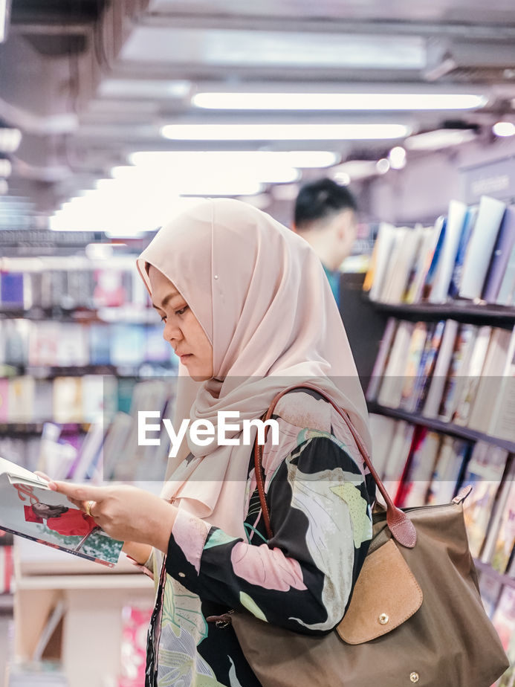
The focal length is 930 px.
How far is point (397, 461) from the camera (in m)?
3.48
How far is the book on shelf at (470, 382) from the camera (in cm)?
291.2
